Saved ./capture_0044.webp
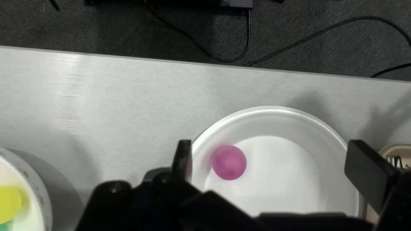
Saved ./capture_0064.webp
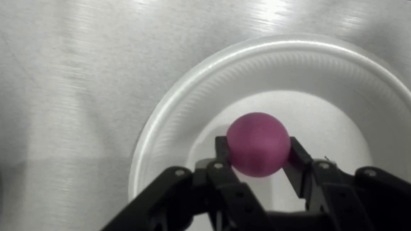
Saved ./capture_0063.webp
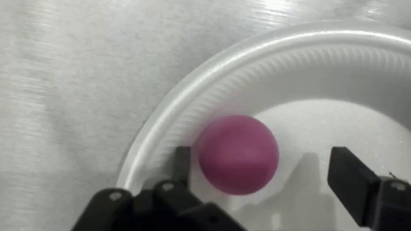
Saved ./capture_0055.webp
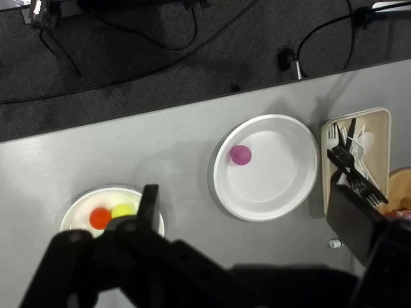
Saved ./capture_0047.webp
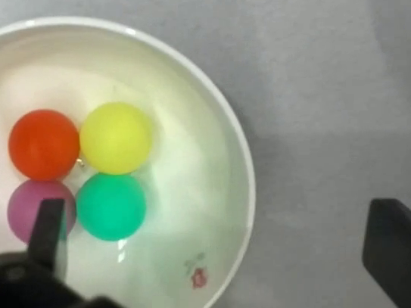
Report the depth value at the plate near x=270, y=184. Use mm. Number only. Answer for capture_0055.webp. 674
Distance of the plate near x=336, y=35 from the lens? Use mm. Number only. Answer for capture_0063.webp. 159
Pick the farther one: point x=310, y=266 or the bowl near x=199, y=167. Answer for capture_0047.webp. point x=310, y=266
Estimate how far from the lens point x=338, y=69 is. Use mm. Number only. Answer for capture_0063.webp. 169
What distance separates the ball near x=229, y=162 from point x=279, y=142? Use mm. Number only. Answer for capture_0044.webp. 74
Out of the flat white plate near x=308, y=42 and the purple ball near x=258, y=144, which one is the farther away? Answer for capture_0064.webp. flat white plate
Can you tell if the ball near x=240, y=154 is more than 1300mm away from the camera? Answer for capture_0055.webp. nope
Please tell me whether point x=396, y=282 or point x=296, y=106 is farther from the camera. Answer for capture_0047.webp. point x=296, y=106
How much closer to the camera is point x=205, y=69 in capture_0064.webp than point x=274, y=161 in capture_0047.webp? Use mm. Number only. 175
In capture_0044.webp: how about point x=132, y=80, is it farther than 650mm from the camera nope
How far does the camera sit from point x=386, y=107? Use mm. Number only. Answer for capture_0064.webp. 195
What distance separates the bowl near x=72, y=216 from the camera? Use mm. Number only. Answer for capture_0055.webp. 527
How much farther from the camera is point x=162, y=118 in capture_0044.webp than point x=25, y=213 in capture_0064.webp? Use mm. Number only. 139
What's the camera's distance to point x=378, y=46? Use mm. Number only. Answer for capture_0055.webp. 1517
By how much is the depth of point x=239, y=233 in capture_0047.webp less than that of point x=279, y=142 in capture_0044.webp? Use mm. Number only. 58
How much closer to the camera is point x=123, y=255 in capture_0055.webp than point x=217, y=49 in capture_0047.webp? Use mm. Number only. 213
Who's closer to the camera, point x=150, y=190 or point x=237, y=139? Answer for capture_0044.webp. point x=150, y=190
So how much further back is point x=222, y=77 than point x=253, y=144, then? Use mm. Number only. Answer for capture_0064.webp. 34
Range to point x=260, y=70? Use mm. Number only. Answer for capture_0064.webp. 187
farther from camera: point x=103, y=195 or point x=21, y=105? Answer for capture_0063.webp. point x=21, y=105
